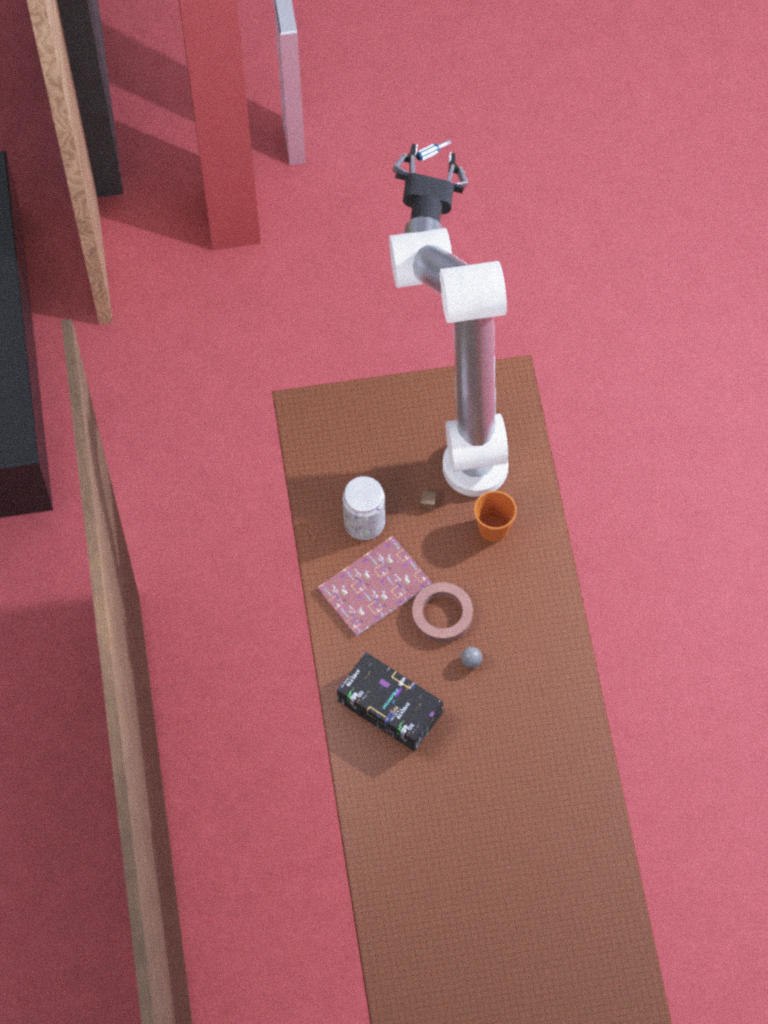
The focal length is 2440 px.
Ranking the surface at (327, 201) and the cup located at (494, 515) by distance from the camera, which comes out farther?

the surface at (327, 201)

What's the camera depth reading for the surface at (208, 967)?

about 17.2 ft

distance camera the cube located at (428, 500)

about 15.4 ft

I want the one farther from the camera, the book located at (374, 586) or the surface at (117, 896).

the surface at (117, 896)

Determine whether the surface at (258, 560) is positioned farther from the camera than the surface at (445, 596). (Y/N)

Y

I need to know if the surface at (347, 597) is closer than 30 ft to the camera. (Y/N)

Y

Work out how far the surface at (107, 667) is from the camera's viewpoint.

about 13.7 ft

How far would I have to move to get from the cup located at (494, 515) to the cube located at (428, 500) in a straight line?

about 0.4 ft

